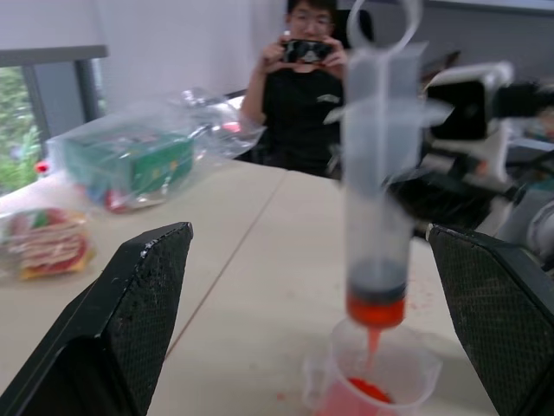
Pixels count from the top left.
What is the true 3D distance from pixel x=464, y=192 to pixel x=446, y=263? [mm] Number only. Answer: 96
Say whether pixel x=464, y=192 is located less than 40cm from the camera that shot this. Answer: yep
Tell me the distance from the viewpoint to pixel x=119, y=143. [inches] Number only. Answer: 20.1
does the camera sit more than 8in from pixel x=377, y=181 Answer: nope
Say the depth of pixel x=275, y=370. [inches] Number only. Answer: 11.9
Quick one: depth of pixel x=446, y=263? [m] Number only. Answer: 0.089
